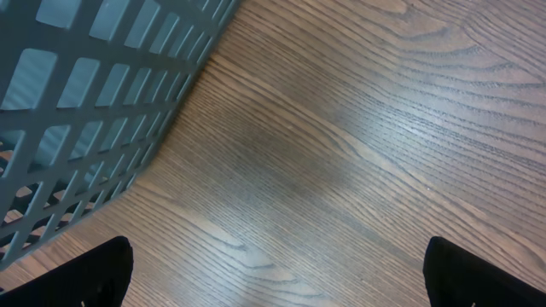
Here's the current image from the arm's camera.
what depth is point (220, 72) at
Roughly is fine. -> 28 centimeters.
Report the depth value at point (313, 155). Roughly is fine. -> 28 centimeters.
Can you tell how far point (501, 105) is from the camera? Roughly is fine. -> 24 centimeters.
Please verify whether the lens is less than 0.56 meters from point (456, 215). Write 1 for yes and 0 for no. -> 1
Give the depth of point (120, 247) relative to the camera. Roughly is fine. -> 9 centimeters.
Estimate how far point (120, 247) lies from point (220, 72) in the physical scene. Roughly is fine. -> 22 centimeters.
